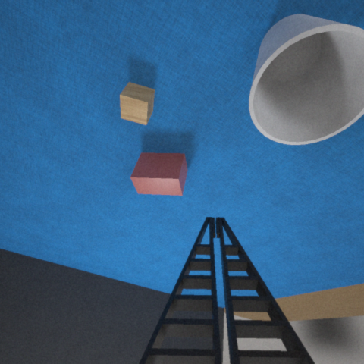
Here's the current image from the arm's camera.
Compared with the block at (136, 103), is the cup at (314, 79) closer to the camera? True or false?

true

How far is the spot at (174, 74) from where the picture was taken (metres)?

The camera is 0.234 metres from the spot at (174, 74).

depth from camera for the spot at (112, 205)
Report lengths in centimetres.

Maybe 47.1 centimetres.

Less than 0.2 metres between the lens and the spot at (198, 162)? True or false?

false

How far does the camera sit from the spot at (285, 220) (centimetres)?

The camera is 40.6 centimetres from the spot at (285, 220).

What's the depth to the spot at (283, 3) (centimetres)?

Maybe 17.1 centimetres.

